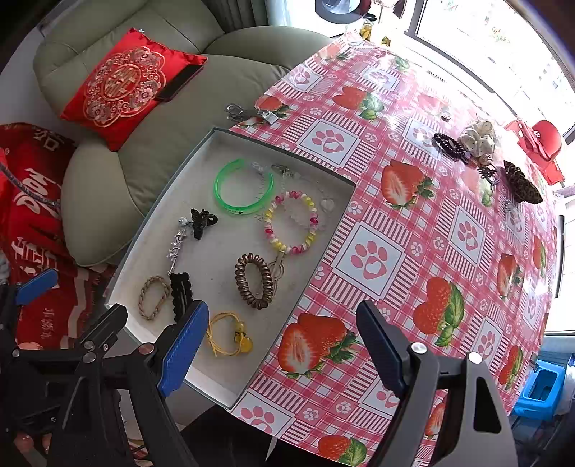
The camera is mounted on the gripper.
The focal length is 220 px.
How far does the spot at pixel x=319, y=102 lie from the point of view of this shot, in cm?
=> 31.4 centimetres
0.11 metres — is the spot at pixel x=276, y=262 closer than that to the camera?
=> no
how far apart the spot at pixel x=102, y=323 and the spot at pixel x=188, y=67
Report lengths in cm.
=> 74.1 centimetres
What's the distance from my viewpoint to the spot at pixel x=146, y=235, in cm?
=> 25.3 centimetres
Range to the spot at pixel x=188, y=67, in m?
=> 0.481 metres
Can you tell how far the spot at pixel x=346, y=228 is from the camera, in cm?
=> 26.1 centimetres
